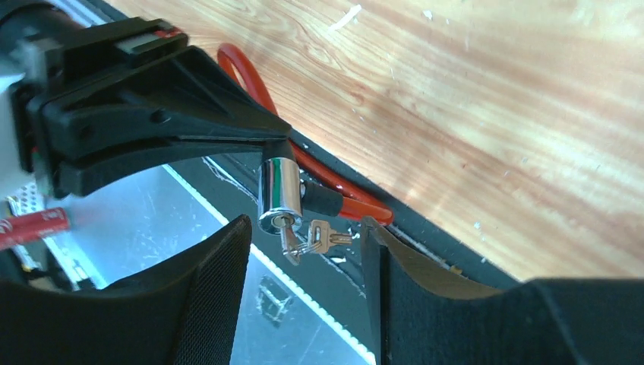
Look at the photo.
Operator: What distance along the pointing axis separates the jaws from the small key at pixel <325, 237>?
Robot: 10 millimeters
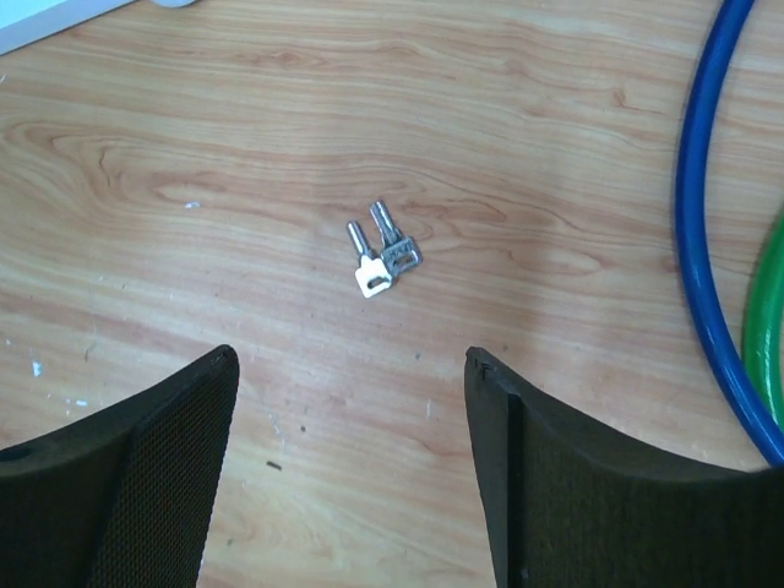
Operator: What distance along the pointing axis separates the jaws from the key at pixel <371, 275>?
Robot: 109 millimeters
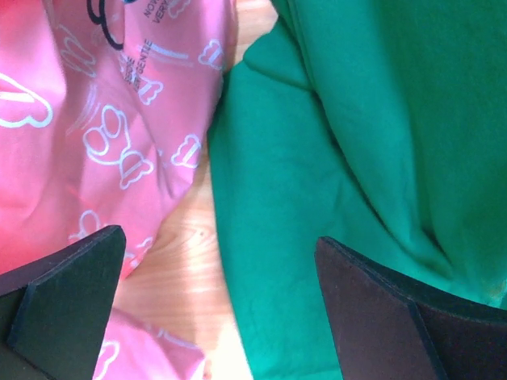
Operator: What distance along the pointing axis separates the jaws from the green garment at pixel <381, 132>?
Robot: 103 millimeters
